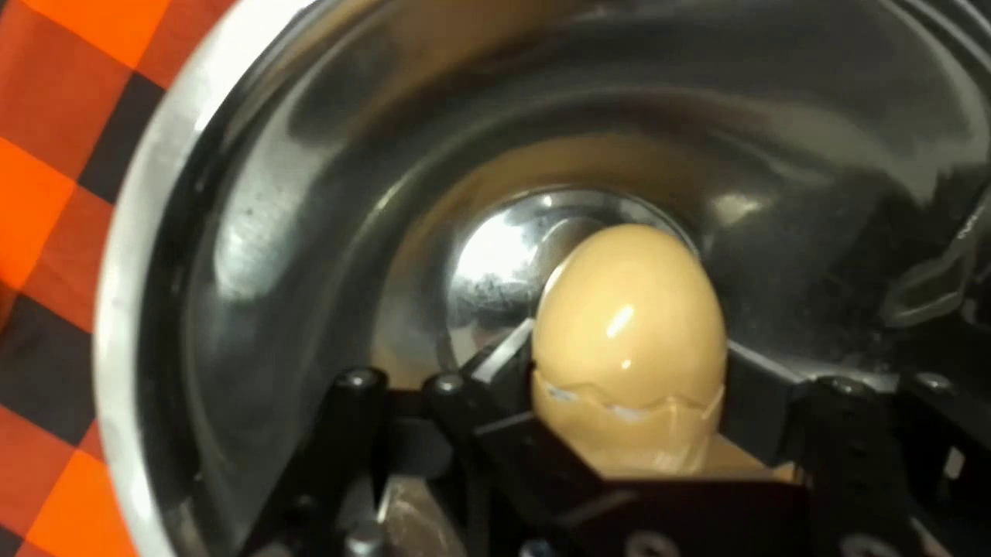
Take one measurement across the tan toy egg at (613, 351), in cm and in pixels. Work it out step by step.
Physical span ≈ 4.8 cm
Endpoints: (531, 351), (727, 351)
Apparent span = 727 - 531 = 196 px
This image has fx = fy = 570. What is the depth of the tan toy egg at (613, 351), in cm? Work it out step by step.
Depth = focal length × physical span / apparent span = 570 × 4.8 / 196 = 14.0 cm
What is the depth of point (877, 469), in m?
0.09
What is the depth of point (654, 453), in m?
0.13
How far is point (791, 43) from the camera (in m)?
0.14
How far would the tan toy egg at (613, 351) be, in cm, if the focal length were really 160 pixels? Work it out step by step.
Depth = focal length × physical span / apparent span = 160 × 4.8 / 196 = 3.9 cm
